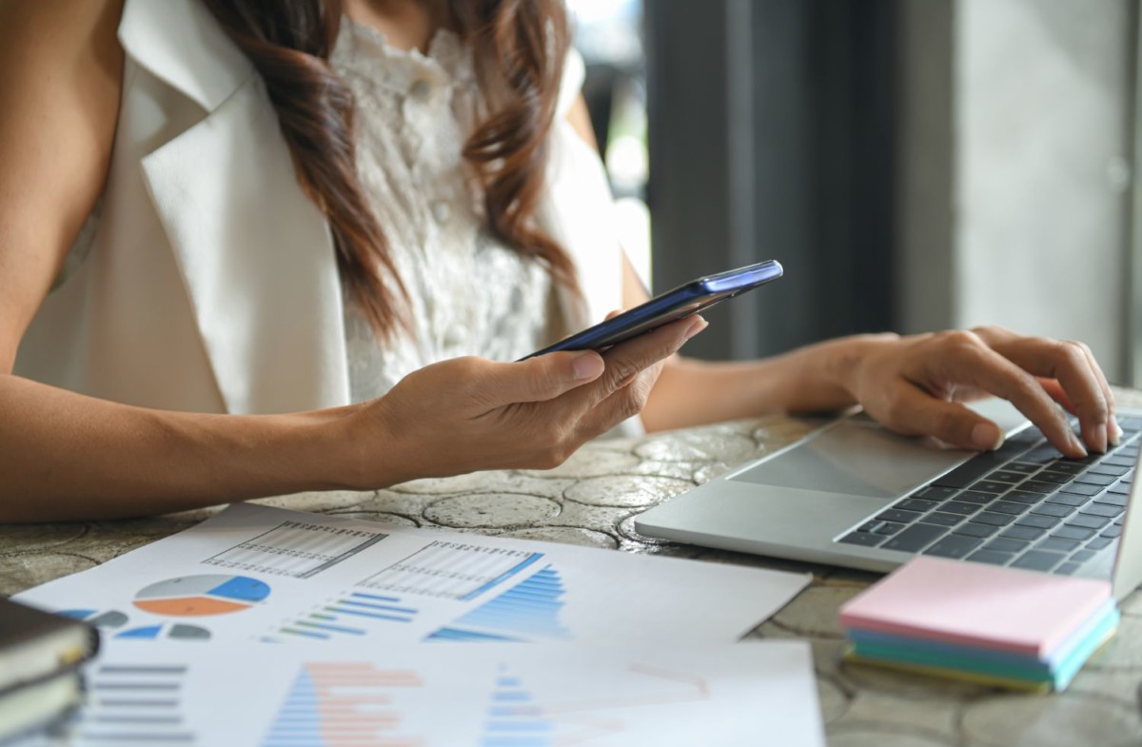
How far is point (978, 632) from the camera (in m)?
0.478
